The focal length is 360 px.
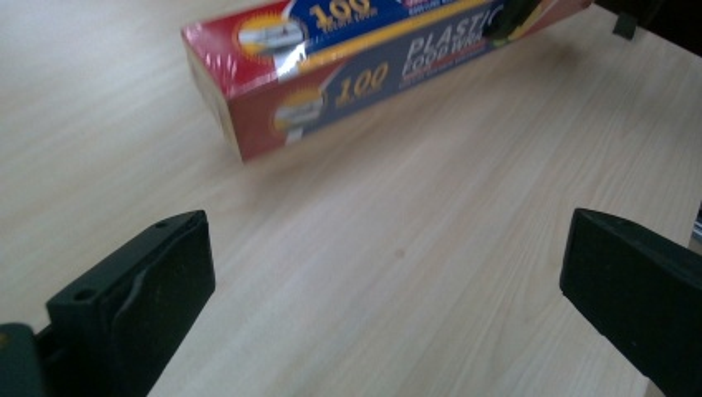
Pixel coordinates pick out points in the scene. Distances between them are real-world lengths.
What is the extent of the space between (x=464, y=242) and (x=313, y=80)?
0.136 meters

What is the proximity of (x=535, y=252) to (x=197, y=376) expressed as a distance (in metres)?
0.212

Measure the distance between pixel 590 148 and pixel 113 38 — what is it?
382 mm

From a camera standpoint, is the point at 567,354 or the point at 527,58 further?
the point at 527,58

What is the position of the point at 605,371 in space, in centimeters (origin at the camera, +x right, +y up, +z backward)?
(14.6, -10.0, -20.5)

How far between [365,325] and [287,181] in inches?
4.00

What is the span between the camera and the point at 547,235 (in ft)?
0.796

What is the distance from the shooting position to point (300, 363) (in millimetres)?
184

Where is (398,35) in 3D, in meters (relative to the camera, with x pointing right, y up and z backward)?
(0.025, 0.088, -0.194)

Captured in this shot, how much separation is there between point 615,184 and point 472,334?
175 mm

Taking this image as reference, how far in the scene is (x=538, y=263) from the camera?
9.12 inches

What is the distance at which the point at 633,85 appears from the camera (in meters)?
0.336

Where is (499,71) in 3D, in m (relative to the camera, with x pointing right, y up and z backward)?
(0.131, 0.112, -0.317)

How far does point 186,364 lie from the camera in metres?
0.177

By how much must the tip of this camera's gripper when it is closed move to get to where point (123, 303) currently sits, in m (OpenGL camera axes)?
(-0.047, -0.010, 0.054)

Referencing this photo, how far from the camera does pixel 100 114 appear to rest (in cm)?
23.8

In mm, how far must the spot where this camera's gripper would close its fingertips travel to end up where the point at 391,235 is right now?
114

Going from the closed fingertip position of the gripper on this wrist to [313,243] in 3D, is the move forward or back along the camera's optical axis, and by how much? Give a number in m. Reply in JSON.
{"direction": "forward", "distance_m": 0.103}

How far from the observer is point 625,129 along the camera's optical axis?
1.000 ft

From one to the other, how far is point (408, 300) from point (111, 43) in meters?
0.282

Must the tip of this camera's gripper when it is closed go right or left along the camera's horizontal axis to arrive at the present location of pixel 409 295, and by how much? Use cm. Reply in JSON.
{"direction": "right", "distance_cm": 2.5}

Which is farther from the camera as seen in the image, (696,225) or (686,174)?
(686,174)

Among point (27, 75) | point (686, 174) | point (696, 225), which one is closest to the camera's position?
point (27, 75)

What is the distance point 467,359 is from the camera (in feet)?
0.646

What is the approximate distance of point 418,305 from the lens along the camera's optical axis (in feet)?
0.681

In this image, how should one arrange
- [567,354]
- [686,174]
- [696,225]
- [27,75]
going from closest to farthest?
1. [567,354]
2. [27,75]
3. [696,225]
4. [686,174]

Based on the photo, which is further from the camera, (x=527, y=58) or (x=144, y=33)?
(x=527, y=58)
